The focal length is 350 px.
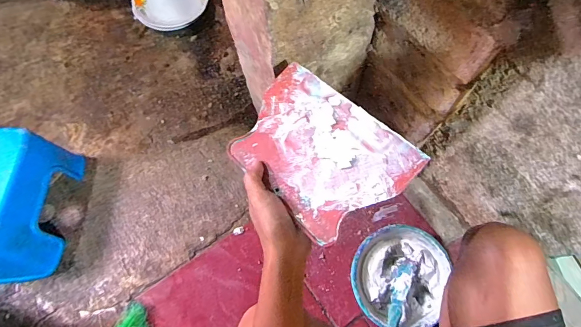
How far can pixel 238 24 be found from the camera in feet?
1.69

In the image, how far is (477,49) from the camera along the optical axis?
397 mm

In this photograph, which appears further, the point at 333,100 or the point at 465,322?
the point at 465,322

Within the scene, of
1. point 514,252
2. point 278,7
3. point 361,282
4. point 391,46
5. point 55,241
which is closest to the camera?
point 278,7

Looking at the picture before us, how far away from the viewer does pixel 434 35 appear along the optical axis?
0.44 metres

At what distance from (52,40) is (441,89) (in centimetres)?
108.6

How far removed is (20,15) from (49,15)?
0.298ft

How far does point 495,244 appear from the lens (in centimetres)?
46.0

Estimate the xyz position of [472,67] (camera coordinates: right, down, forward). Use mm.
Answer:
(227, -119, 418)

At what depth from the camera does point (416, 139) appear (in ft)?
2.10

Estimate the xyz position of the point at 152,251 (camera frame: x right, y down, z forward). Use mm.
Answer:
(-291, 188, 799)

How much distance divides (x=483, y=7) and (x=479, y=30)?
3.0cm

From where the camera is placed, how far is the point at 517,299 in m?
0.44

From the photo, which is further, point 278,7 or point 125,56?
point 125,56

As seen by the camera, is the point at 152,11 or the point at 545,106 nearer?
the point at 545,106

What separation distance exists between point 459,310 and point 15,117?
1.11 m

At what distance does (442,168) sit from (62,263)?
820 mm

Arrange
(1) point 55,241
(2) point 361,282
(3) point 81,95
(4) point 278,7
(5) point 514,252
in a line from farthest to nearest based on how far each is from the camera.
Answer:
(3) point 81,95
(1) point 55,241
(2) point 361,282
(5) point 514,252
(4) point 278,7

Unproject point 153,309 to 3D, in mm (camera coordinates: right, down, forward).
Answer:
(-270, 291, 746)

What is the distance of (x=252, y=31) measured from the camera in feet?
1.57

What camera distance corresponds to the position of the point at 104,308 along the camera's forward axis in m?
0.75

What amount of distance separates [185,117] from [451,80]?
0.70m

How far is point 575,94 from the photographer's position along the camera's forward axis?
0.37m
